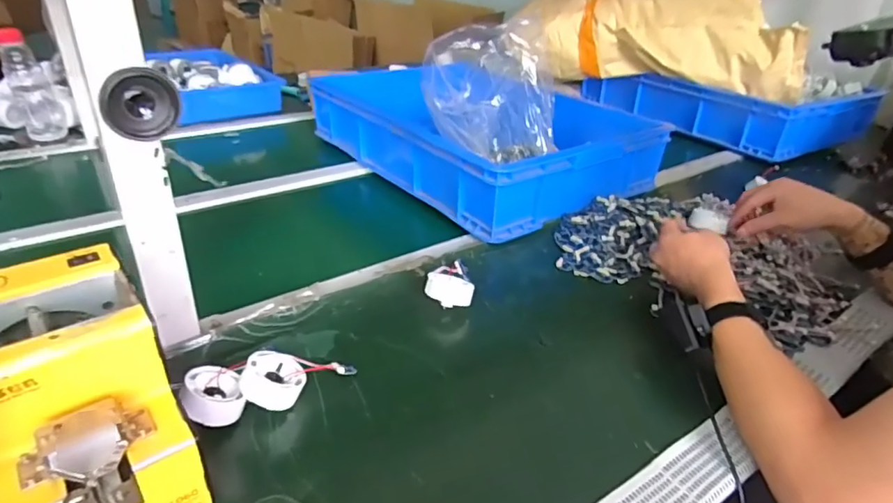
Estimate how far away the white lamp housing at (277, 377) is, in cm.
48.8
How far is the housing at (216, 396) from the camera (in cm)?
46.5
